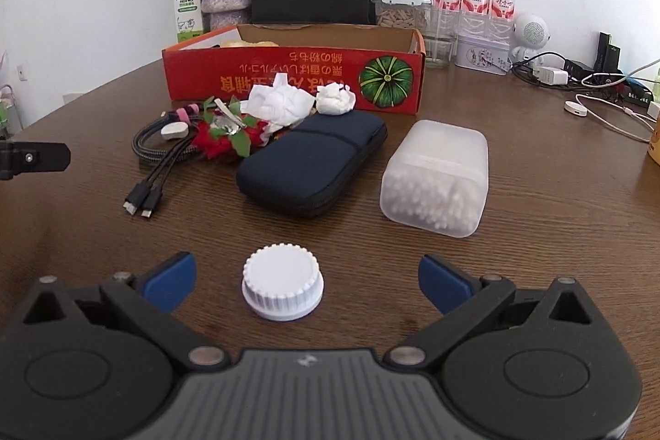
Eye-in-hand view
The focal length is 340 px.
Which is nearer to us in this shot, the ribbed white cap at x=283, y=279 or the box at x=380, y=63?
The ribbed white cap.
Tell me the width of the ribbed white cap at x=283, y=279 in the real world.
3.9 cm.
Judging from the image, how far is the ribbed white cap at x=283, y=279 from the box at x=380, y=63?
26.6 cm.
